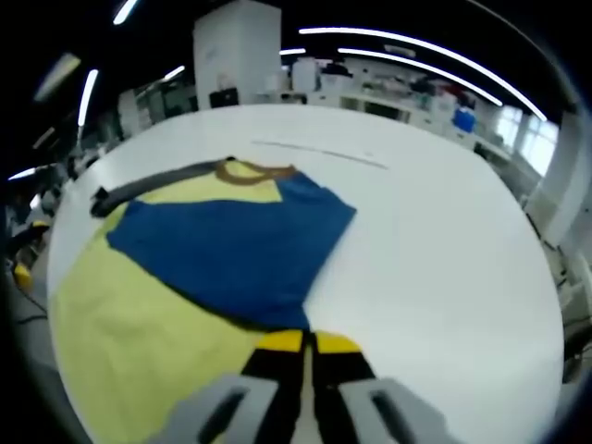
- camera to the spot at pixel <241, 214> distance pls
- 20.1 centimeters
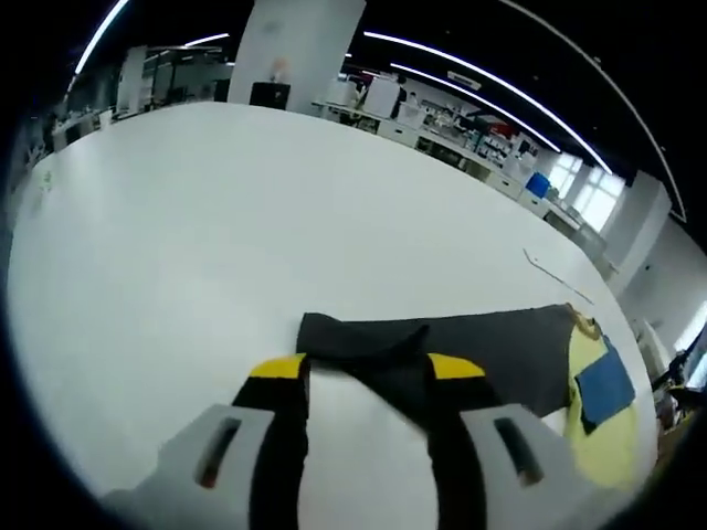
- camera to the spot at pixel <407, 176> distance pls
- 52.5 centimeters
